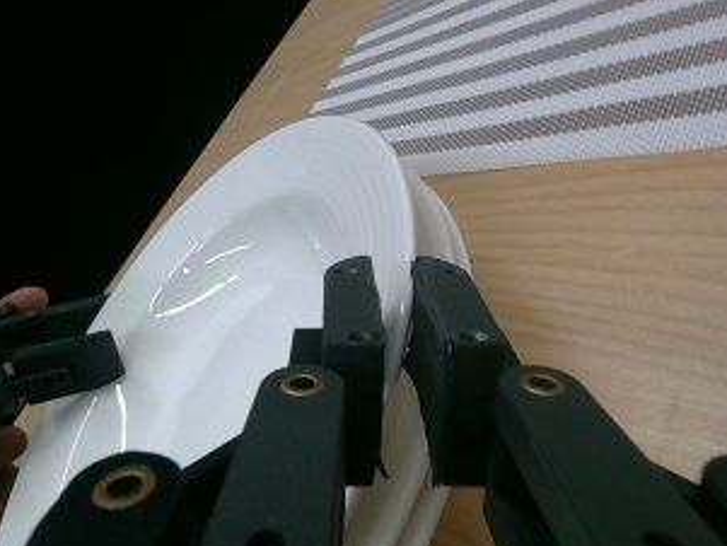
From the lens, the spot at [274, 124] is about 41.7 cm away.
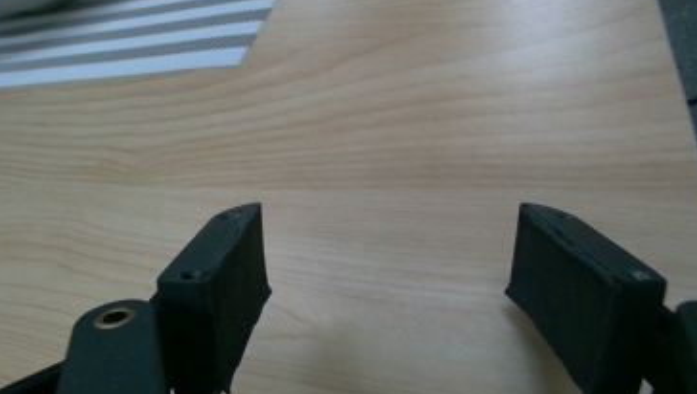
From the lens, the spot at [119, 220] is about 16.9 cm away.
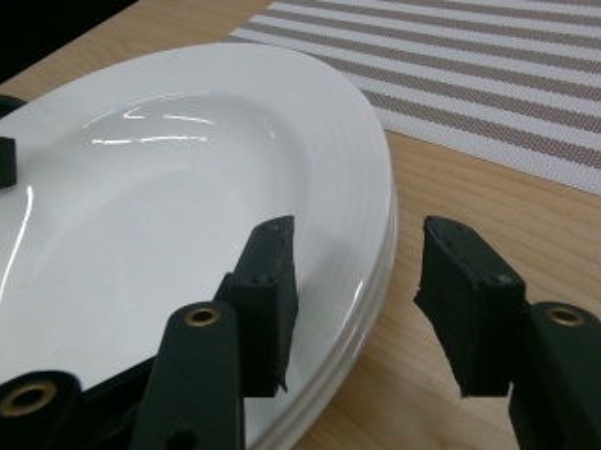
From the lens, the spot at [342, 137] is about 14.9 cm away.
